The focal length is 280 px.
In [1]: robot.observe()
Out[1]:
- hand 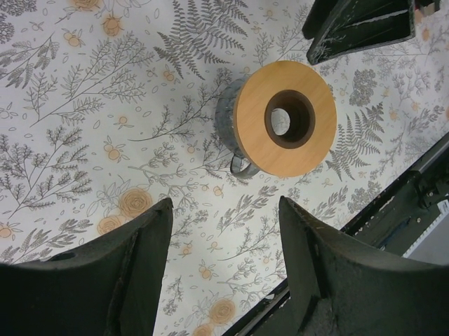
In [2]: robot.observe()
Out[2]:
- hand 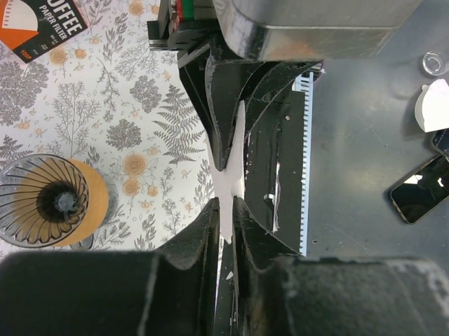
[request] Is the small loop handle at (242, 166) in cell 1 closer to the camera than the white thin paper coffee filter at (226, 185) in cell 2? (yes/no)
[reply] No
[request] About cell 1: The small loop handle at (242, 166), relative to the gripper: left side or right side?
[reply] Right
